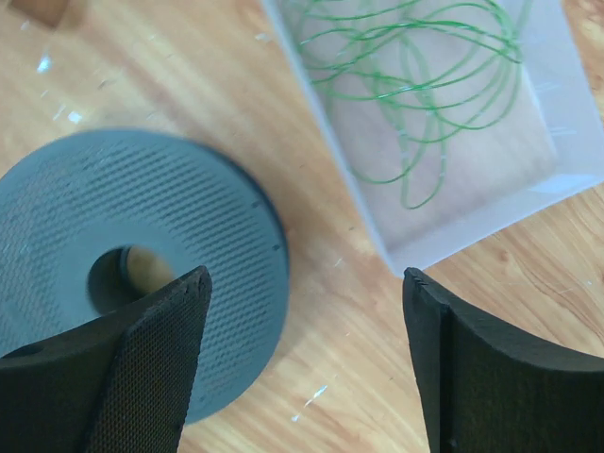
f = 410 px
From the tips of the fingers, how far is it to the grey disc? 16.2 centimeters.
